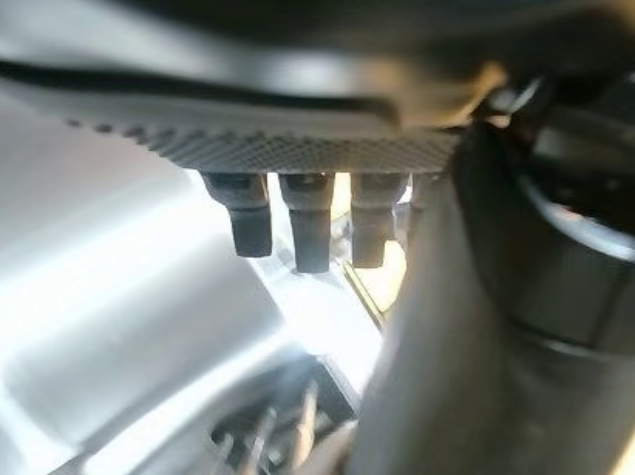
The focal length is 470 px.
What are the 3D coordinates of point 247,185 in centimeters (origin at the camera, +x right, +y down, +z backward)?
(-1.7, -1.3, -12.5)

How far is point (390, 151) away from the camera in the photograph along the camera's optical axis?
0.08m

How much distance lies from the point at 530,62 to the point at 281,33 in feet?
0.08

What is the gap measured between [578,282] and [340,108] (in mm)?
33

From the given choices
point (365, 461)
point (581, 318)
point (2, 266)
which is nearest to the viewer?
point (581, 318)

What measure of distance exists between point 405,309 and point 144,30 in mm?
43

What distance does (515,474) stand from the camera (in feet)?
0.18

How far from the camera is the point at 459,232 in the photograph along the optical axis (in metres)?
0.05

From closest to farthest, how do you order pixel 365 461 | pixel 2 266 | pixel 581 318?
pixel 581 318 → pixel 365 461 → pixel 2 266

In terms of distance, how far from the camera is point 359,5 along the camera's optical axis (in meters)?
0.05

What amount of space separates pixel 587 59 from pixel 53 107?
63 mm

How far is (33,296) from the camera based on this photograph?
335 millimetres

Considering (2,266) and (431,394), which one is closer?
(431,394)

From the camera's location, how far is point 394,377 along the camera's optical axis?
2.52 inches

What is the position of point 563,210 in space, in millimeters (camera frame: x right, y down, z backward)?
(26, -3, -48)

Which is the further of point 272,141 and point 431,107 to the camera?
point 272,141

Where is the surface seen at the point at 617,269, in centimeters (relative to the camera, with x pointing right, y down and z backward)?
(3.0, 0.3, -4.4)

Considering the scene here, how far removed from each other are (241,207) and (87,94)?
76 millimetres

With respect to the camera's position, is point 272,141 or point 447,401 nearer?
point 447,401

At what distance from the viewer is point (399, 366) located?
63 millimetres

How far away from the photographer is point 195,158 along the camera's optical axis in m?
0.09

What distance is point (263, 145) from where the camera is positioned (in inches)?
3.21
